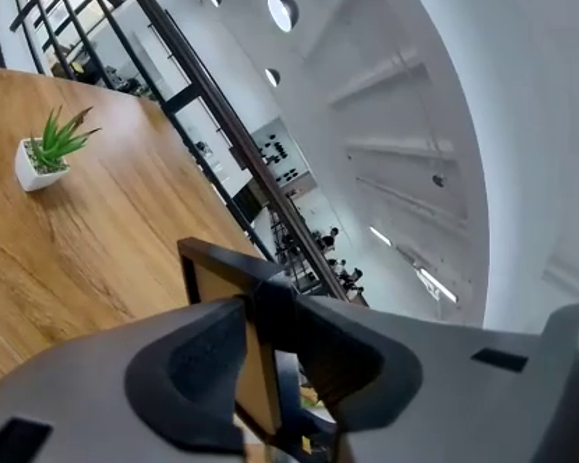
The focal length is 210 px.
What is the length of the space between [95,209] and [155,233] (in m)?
0.128

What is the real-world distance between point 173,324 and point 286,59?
5.937 m

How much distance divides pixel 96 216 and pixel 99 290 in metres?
0.111

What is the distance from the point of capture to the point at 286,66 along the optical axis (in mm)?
4386

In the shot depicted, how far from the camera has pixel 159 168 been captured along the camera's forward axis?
0.461 meters

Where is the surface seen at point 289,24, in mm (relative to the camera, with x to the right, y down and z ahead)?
(70, -2391, 1746)

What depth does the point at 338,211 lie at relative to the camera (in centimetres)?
657.2

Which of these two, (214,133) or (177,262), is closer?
(177,262)

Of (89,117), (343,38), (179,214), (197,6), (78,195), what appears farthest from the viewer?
(197,6)

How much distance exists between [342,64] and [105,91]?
445.1cm

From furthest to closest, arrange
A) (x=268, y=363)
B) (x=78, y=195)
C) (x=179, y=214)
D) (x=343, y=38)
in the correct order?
(x=343, y=38) > (x=179, y=214) > (x=78, y=195) > (x=268, y=363)

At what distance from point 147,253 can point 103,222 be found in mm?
89

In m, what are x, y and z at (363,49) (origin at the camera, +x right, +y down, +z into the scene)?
(1.319, -2.916, 2.617)

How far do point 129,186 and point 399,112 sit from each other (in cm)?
392.0

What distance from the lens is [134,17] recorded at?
281.7cm

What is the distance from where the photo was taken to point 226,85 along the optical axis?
4584mm

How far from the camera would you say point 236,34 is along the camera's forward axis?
3.785m

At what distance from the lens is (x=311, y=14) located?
8.966ft

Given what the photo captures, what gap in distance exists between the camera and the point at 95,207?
0.772 feet

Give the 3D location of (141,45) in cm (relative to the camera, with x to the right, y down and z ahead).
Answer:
(-371.5, -465.0, 324.9)

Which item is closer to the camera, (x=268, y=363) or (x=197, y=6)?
(x=268, y=363)

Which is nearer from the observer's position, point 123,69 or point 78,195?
point 78,195

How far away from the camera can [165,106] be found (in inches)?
27.57
